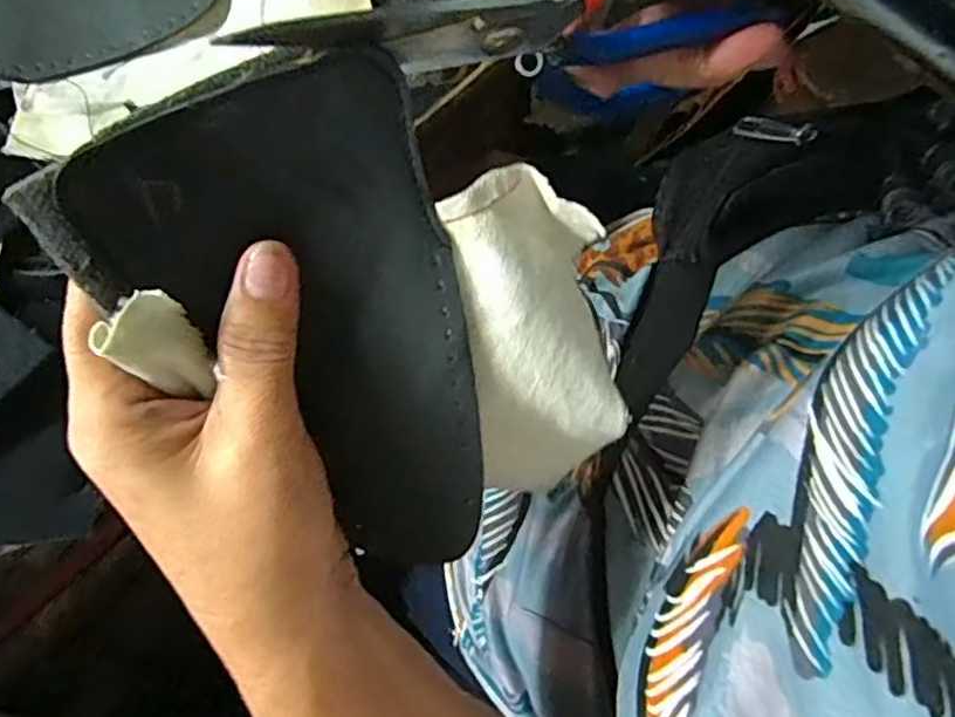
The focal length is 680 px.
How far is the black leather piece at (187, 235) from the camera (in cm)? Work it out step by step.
Edge pixels: (46, 167), (460, 556)
Actual size ≈ 16.4 cm
Size in pixels = √((460 - 46)² + (556 - 167)²) = 568 px
Distance = focal length · actual size / size in pixels = 680 · 16.4 / 568 = 19.6 cm
